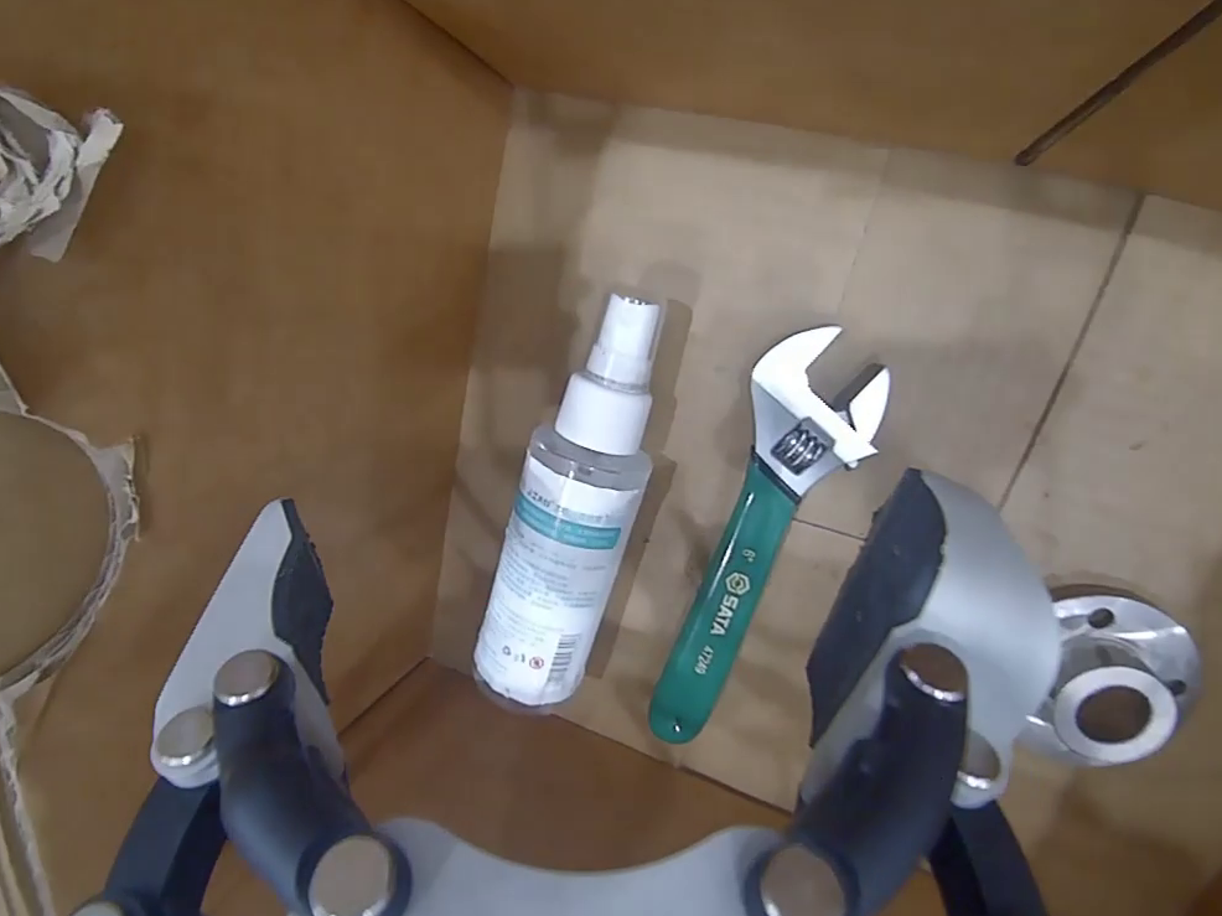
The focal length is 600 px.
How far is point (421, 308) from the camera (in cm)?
17.9
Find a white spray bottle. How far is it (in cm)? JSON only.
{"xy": [583, 477], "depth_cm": 16.8}
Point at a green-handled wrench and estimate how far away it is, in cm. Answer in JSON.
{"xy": [803, 441], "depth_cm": 17.7}
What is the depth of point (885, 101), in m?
0.130
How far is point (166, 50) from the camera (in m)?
0.092
